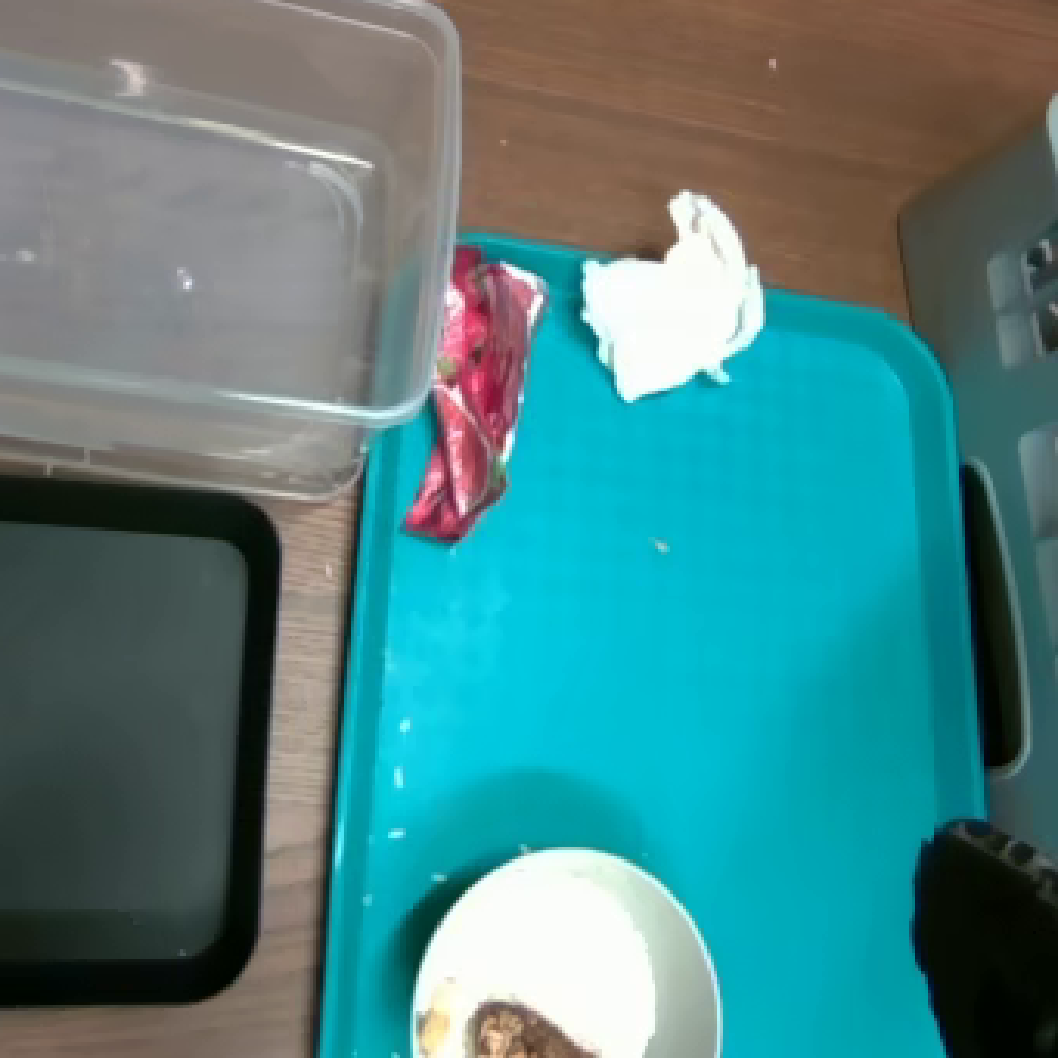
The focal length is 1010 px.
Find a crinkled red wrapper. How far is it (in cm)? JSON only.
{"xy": [494, 299], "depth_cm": 46.3}
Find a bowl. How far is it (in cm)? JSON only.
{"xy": [572, 944], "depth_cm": 40.6}
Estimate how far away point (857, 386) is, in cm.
52.7
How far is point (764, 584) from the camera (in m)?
0.484
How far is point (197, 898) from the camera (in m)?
0.389
